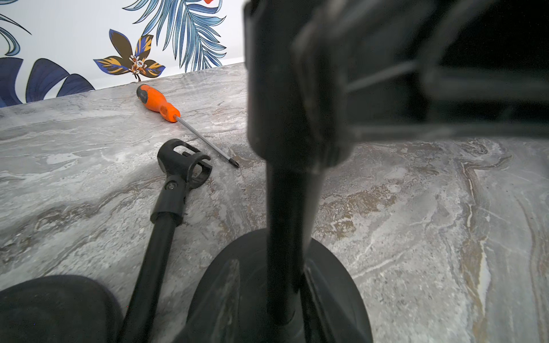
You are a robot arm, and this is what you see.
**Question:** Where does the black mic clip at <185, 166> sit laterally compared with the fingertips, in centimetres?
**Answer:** 8.3 cm to the left

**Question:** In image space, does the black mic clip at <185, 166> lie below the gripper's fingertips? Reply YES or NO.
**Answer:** NO

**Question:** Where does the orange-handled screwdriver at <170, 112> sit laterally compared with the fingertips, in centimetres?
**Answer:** 15.3 cm to the left

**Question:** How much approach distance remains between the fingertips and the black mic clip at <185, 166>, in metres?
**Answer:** 0.102 m

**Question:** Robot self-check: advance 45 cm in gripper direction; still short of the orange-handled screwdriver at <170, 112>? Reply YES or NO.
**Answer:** NO

